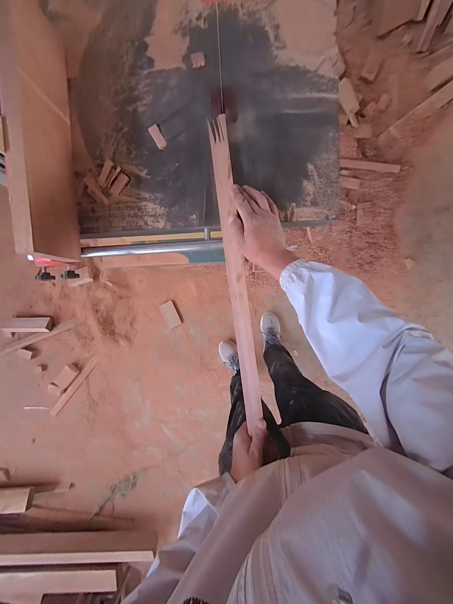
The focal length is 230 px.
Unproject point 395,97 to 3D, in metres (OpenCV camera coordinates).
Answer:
(0.891, -1.082, 1.203)

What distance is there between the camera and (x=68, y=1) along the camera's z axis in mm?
453

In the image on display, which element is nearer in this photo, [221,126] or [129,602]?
[129,602]

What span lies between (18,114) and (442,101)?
179.9cm

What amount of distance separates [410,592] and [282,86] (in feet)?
2.197

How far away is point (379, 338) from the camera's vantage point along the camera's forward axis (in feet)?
0.978

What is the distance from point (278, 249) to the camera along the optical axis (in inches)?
16.44

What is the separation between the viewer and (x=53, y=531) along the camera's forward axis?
3.905ft

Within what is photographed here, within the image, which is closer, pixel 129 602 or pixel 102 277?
pixel 129 602

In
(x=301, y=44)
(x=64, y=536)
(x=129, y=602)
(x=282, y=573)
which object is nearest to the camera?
(x=282, y=573)

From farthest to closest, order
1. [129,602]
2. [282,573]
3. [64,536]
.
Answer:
[64,536] > [129,602] > [282,573]

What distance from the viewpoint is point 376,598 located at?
0.136 metres

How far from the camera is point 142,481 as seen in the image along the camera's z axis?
129.0 cm

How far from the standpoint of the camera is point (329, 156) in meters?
0.457

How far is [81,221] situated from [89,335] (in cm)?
99.6

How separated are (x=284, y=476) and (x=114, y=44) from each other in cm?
83.4

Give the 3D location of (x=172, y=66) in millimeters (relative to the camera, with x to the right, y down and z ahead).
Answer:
(-107, -471, 456)

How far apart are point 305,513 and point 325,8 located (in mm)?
791

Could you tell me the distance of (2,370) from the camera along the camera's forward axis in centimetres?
129.8

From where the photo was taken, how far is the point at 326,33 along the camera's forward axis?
1.442 ft

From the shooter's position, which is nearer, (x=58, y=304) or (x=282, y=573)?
(x=282, y=573)

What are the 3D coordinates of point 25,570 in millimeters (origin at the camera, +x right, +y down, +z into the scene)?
(-964, 1283, 1089)

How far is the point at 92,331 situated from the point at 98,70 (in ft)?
3.785
